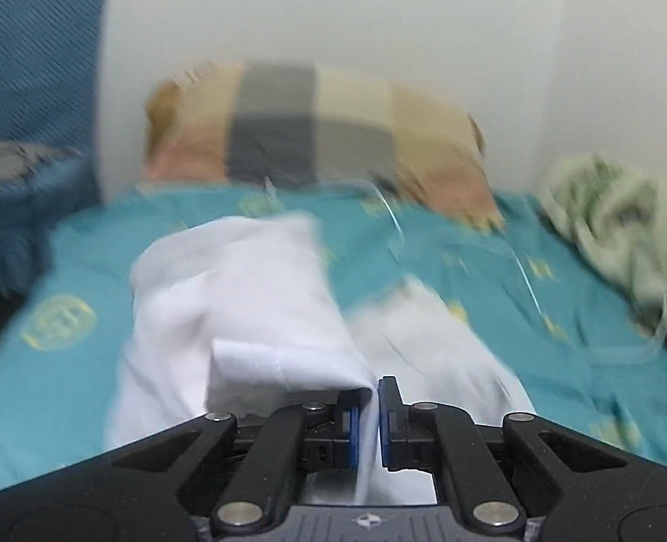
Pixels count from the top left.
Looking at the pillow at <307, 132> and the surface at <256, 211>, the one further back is the pillow at <307, 132>.
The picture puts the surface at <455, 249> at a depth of 25 in.
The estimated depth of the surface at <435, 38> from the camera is 42 in.
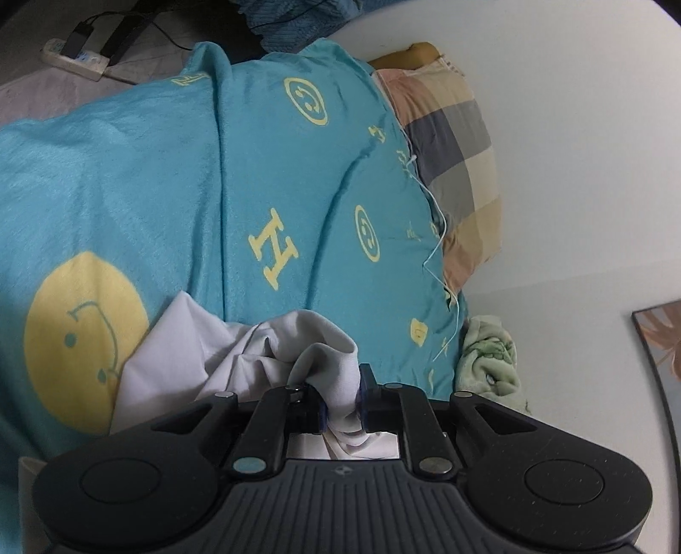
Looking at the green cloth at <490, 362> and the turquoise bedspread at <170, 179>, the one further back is the green cloth.
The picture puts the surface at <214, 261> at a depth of 7 in.
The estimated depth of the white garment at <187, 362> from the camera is 5 in.
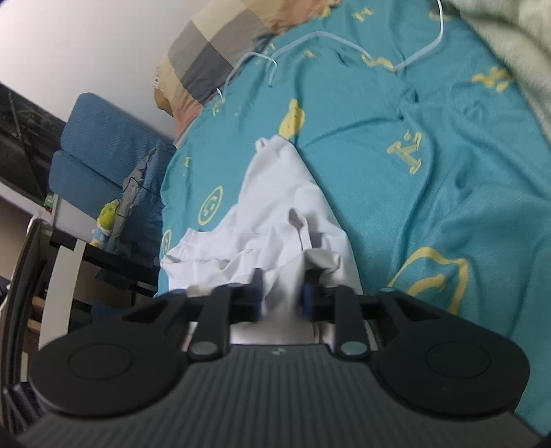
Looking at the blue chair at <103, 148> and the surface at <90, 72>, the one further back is the blue chair at <103, 148>.
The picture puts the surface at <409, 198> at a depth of 8 in.
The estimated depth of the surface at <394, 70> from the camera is 11 in.
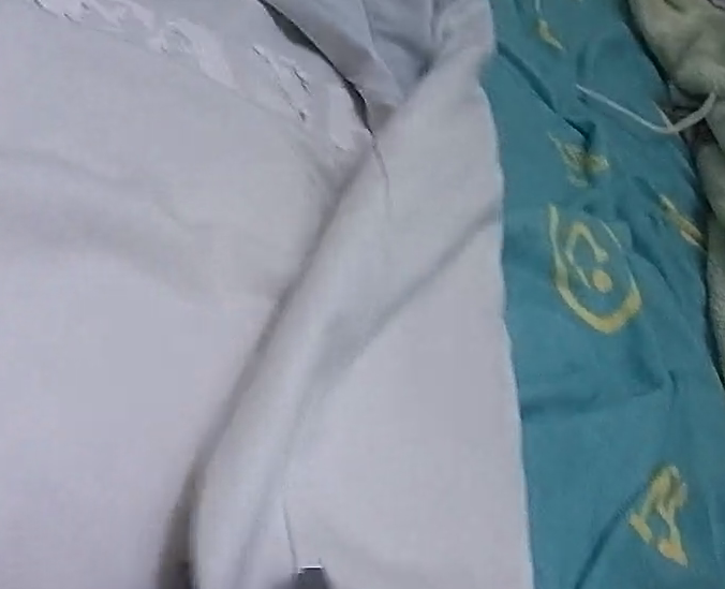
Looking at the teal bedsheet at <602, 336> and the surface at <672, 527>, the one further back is the teal bedsheet at <602, 336>.
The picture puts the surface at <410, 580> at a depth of 7 in.
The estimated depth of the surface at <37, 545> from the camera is 6 in.
